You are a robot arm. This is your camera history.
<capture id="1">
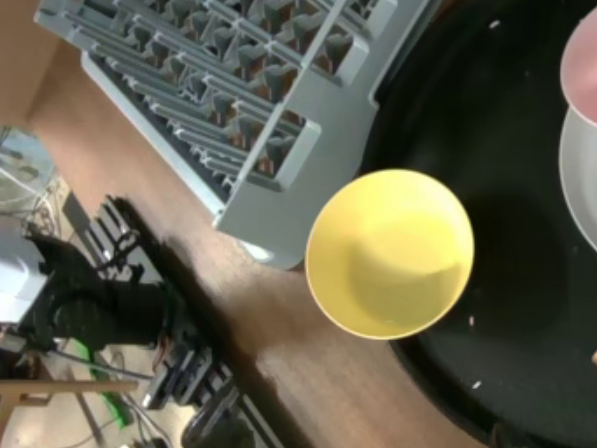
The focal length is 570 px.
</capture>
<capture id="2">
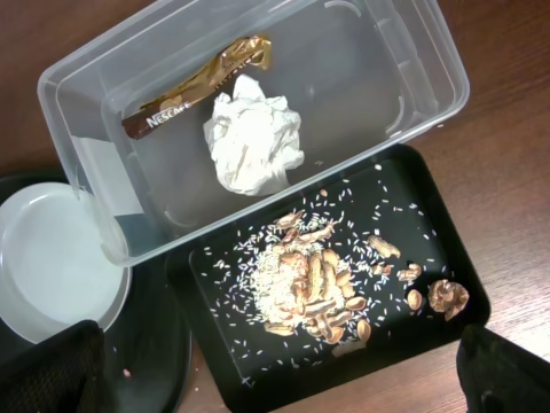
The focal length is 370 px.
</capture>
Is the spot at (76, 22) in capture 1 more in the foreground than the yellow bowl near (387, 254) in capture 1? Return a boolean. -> false
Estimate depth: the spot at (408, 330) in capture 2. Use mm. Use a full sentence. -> Along the camera's viewing axis, the spot at (408, 330) in capture 2 is 372 millimeters out.
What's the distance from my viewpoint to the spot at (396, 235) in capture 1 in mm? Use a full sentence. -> By my estimate, the spot at (396, 235) in capture 1 is 431 millimeters from the camera.
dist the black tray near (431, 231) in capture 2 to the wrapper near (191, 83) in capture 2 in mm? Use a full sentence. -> The estimated distance from the wrapper near (191, 83) in capture 2 to the black tray near (431, 231) in capture 2 is 286 millimeters.
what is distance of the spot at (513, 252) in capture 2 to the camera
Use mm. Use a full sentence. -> Looking through the camera, the spot at (513, 252) in capture 2 is about 357 millimeters away.
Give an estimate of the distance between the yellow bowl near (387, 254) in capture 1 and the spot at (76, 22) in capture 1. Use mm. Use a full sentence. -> The vector from the yellow bowl near (387, 254) in capture 1 to the spot at (76, 22) in capture 1 has a length of 548 millimeters.
